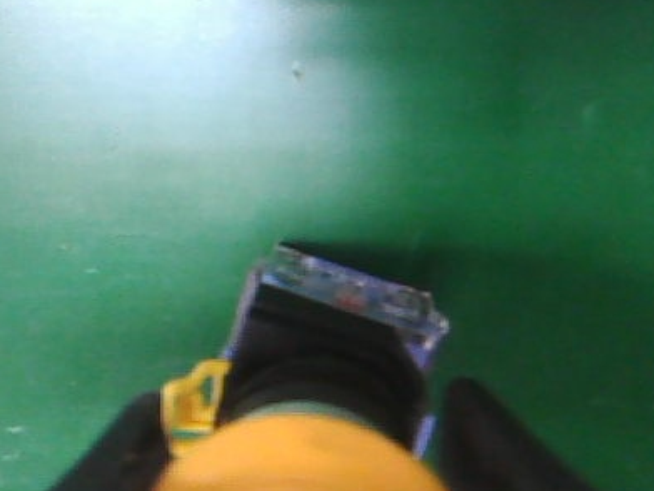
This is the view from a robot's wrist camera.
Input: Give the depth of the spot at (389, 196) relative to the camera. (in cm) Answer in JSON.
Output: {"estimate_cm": 15.4}
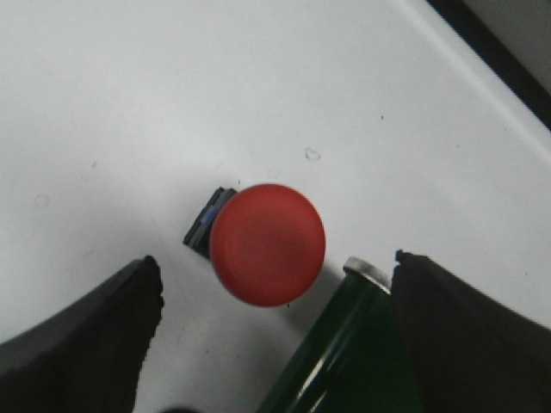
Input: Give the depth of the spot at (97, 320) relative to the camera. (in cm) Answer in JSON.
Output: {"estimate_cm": 8.4}
